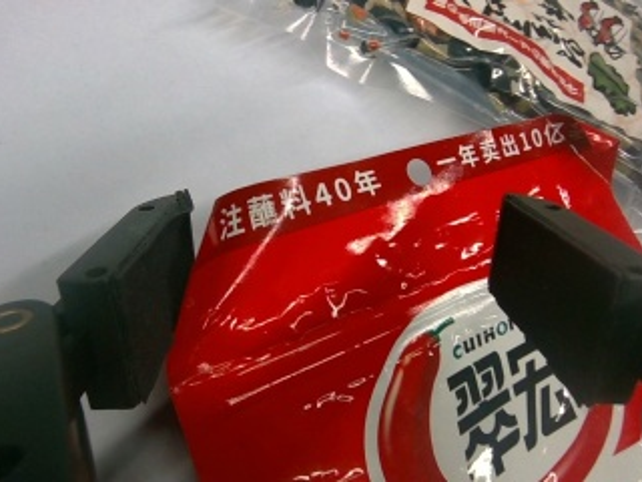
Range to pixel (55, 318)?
2.6 inches
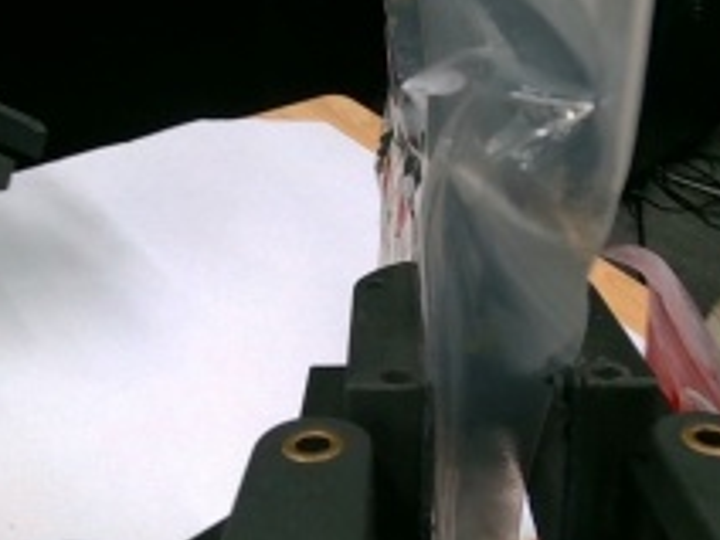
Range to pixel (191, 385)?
18.9 inches
